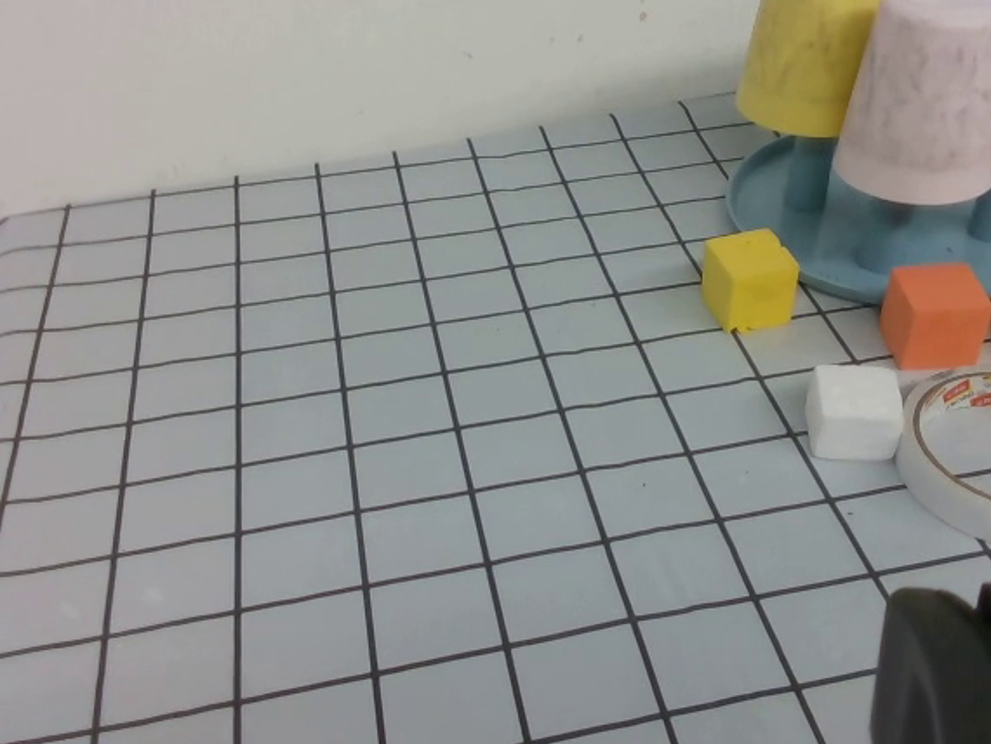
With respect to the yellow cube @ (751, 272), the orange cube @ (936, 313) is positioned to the right in the frame.
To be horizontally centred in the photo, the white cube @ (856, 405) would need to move left.
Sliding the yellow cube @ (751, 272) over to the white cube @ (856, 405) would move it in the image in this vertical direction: down.
